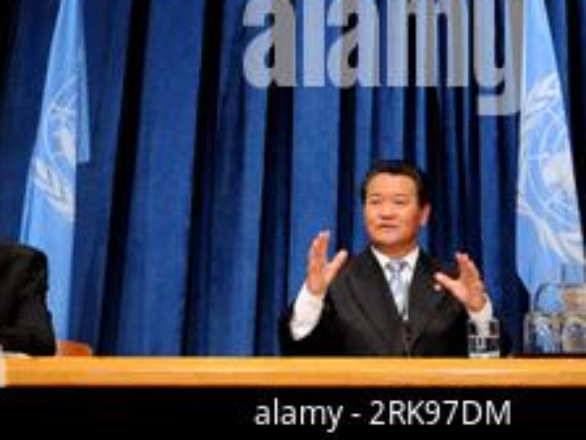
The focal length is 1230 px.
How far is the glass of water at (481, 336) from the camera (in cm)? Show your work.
Edges: (488, 320), (488, 358)
True span ≈ 8.2 cm
Apparent span = 358 - 320 = 38 px
Distance = focal length * true span / apparent span = 1230 * 8.2 / 38 = 265.4 cm
